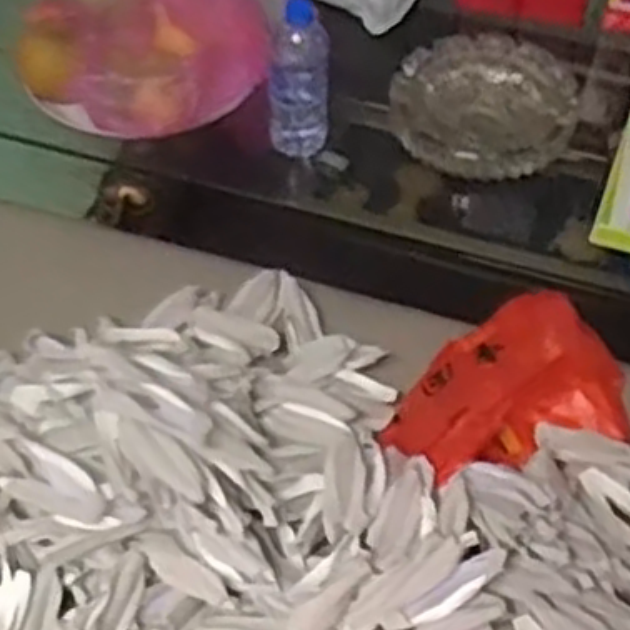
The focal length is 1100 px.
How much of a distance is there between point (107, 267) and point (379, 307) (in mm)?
370

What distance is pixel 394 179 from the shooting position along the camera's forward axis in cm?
190.5

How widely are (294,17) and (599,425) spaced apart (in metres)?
0.557

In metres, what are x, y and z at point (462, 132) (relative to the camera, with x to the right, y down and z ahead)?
(0.180, -0.223, 1.390)

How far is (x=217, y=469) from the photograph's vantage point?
961 mm

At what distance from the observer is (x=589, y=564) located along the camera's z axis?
101.4 centimetres

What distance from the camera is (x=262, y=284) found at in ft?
4.154

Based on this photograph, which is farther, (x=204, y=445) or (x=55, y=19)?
(x=55, y=19)

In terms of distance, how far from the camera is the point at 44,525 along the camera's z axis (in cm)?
102.8

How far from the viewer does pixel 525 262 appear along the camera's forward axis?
1906 millimetres

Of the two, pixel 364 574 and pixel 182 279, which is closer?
pixel 364 574

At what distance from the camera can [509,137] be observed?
1.434 m

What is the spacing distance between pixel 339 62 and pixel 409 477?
1000 millimetres

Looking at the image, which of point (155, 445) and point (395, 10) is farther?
point (395, 10)

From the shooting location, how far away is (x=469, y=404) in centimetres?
101.1

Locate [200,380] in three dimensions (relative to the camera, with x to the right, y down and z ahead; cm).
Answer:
(-10.4, 6.0, 99.7)

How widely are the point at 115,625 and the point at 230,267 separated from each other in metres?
0.570

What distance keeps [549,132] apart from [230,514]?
2.347 feet

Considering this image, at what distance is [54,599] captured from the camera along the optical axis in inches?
39.79

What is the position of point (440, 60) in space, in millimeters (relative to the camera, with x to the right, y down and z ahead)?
(158, -320, 1438)

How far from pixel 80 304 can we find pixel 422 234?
703 mm
